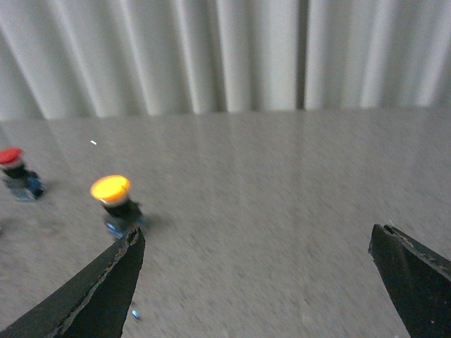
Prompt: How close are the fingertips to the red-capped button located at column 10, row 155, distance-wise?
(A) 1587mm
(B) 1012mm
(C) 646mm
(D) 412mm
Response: D

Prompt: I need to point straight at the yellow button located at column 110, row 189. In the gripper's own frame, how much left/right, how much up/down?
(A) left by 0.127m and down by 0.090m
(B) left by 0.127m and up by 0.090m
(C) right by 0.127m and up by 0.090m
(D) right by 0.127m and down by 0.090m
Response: A

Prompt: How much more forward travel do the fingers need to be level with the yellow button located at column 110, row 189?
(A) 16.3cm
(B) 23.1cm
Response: A

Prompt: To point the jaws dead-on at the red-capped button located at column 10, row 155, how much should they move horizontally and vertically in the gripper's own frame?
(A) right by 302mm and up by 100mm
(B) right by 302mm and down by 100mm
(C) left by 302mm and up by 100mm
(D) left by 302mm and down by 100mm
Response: D

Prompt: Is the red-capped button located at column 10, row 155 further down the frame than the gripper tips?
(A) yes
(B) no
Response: B

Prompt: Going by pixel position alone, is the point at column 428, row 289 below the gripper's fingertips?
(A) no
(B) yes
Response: B

